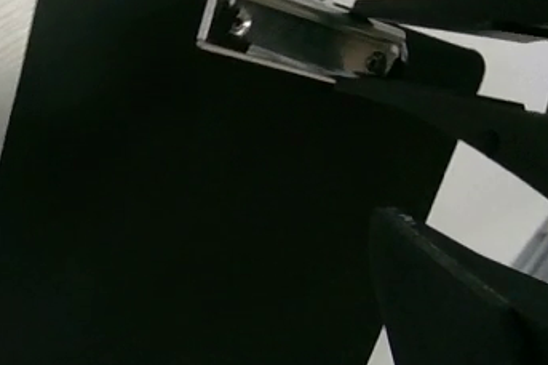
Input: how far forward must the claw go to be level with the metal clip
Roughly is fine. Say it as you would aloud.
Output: Ten centimetres.
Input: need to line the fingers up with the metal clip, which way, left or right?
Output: Right.
